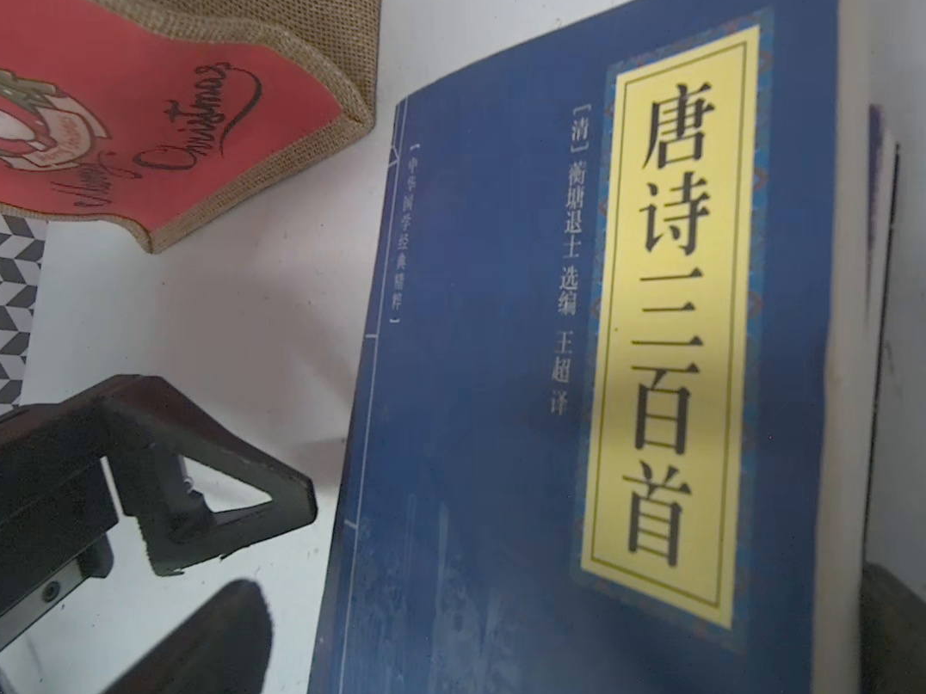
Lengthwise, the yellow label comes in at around 8.5 cm.
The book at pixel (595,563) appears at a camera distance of 9.4 cm.
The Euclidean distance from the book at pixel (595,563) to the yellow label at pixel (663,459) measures 2.1 cm.
